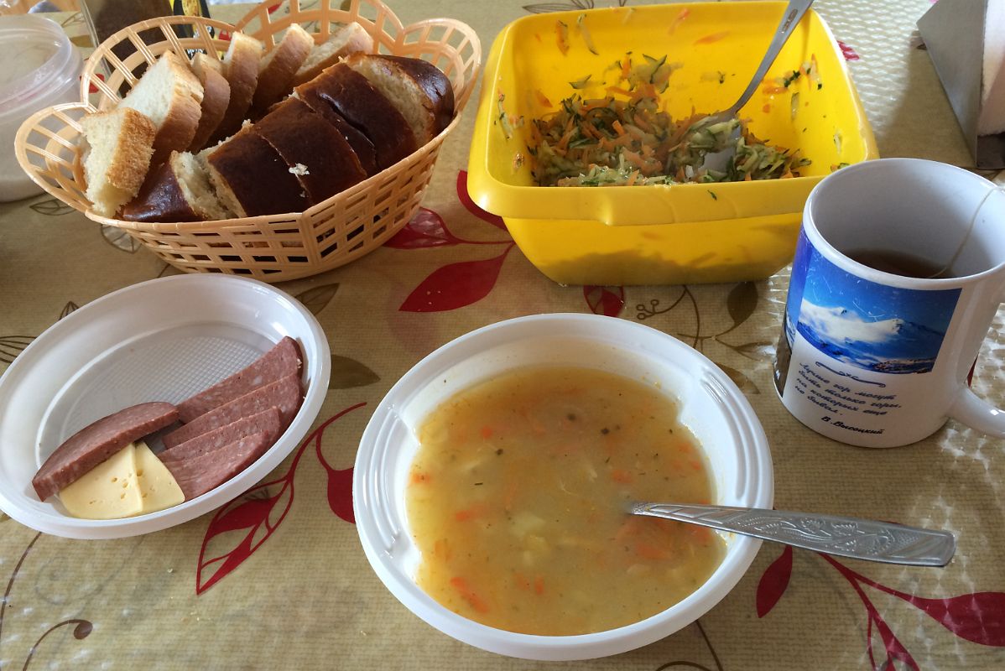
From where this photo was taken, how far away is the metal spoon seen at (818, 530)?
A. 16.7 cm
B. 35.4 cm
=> B.
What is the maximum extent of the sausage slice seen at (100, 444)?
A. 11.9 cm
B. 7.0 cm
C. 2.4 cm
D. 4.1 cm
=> B.
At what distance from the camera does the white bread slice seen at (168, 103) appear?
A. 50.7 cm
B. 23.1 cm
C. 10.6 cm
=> A.
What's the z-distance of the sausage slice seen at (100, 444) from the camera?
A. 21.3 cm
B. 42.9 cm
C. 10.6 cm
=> B.
